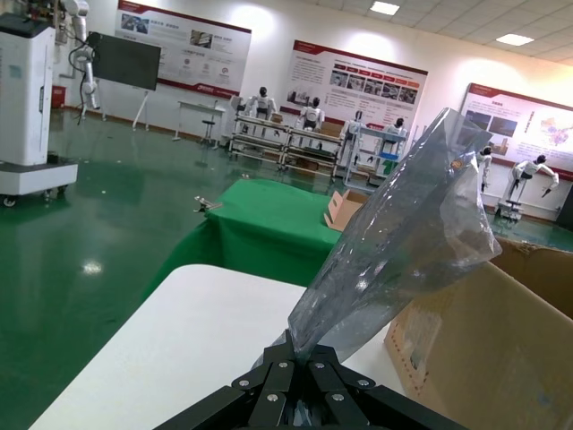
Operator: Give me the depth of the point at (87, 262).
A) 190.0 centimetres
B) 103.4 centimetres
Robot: A)
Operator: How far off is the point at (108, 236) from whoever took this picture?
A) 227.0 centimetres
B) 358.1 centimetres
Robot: A)
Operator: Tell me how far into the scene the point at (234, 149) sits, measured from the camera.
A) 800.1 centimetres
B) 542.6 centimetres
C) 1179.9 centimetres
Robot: A)
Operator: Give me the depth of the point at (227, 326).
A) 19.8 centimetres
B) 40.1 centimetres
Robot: B)
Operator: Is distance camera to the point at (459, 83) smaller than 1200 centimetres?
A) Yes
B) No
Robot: A)
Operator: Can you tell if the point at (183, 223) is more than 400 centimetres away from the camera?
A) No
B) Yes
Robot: A)
